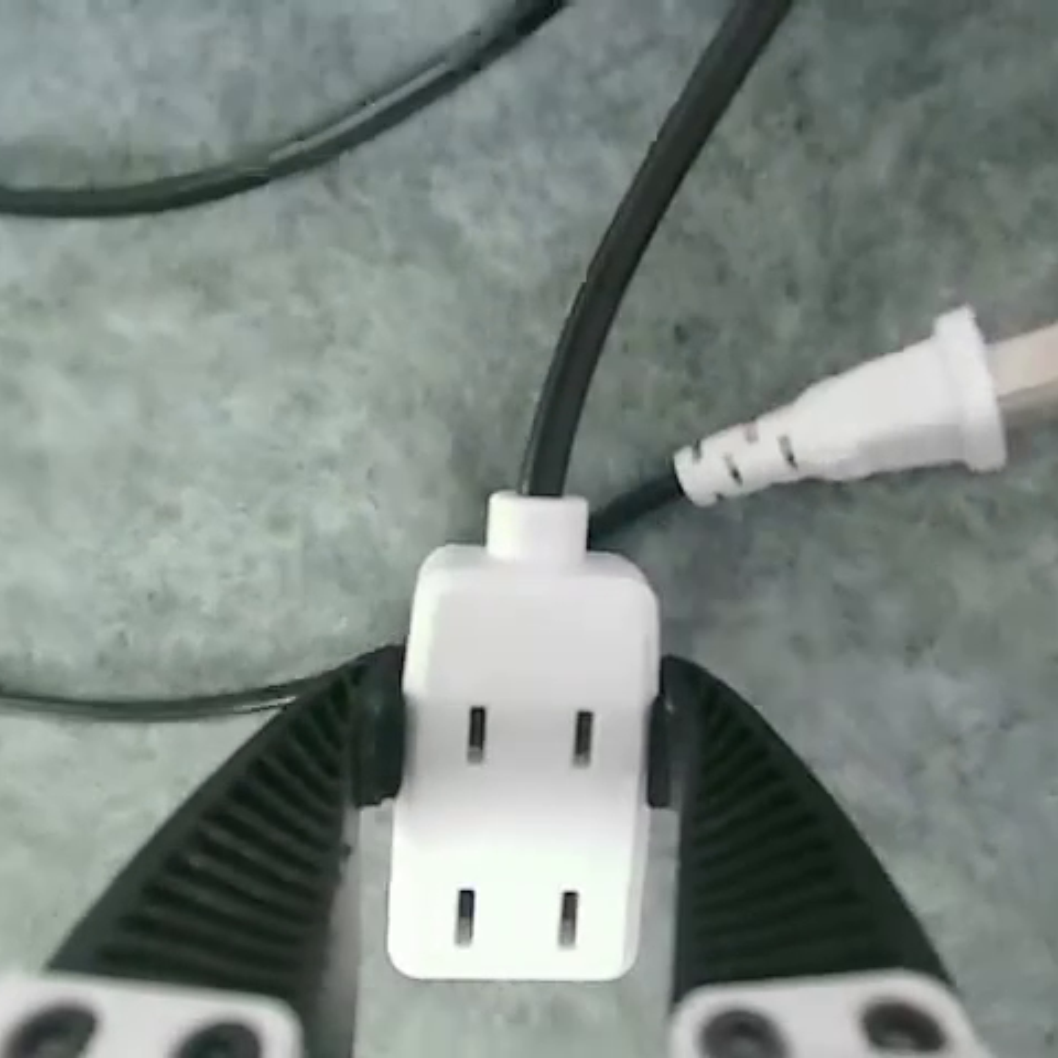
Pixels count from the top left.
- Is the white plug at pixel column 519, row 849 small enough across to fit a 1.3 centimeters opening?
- no
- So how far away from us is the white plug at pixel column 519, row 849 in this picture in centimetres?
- 12.0 centimeters
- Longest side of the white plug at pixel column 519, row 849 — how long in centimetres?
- 5.9 centimeters
